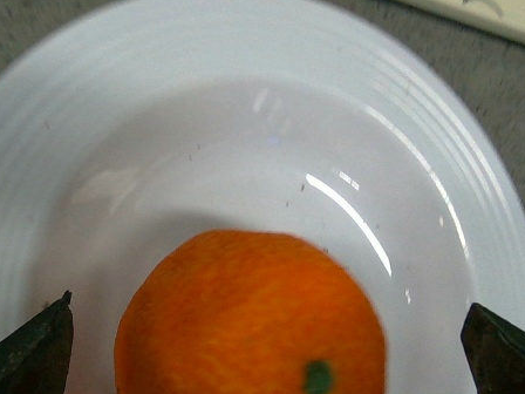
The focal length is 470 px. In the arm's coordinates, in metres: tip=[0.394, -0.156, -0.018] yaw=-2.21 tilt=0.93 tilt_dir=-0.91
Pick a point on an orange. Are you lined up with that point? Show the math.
Orange: at (250, 347)
Spot straight below the gripper: (267, 319)
Offset right in the image ~ -0.005 m
Offset up in the image ~ -0.006 m
Image right, in the arm's axes = (cos(yaw), sin(yaw)) = (cos(-2.21), sin(-2.21)) = (-0.597, -0.803)
Image up, in the arm's axes = (-sin(yaw), cos(yaw)) = (0.803, -0.597)
Move = offset right * image right + offset up * image up = -0.005 * (-0.597, -0.803) + (-0.006) * (0.803, -0.597) = (-0.002, 0.008) m
Target = tip + move = (0.394, -0.156) + (-0.002, 0.008) = (0.392, -0.148) m
Length of the move = sqrt((-0.002)**2 + 0.008**2) = 0.008 m
Lined up (within 0.02 m)? 0.008 < 0.02, so yes
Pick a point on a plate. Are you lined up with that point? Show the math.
Plate: at (185, 110)
Spot straight below the gripper: (267, 319)
Offset right in the image ~ -0.011 m
Offset up in the image ~ 0.073 m
Image right, in the arm's axes = (cos(yaw), sin(yaw)) = (cos(-2.21), sin(-2.21)) = (-0.597, -0.803)
Image up, in the arm's axes = (-sin(yaw), cos(yaw)) = (0.803, -0.597)
Move = offset right * image right + offset up * image up = -0.011 * (-0.597, -0.803) + 0.073 * (0.803, -0.597) = (0.065, -0.035) m
Target = tip + move = (0.394, -0.156) + (0.065, -0.035) = (0.459, -0.191) m
Length of the move = sqrt(0.065**2 + (-0.035)**2) = 0.074 m
Lined up (within 0.02 m)? 0.074 >= 0.02, so no
